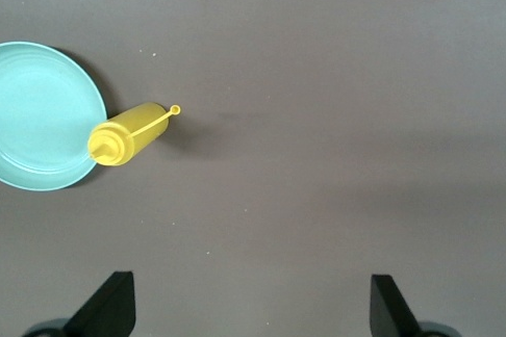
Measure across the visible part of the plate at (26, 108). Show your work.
True size ≈ 19.7 cm
Edge pixels: (11, 185), (43, 46)
Size in the image = √((43 - 11)² + (185 - 46)²) = 143 px
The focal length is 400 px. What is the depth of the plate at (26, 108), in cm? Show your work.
Distance = focal length × true size / size in the image = 400 × 19.7 / 143 = 55.1 cm
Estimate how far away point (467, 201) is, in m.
0.586
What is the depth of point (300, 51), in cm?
53.1
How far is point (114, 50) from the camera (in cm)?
52.7
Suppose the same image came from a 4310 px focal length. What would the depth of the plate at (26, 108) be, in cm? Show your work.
Distance = focal length × true size / size in the image = 4310 × 19.7 / 143 = 593.8 cm
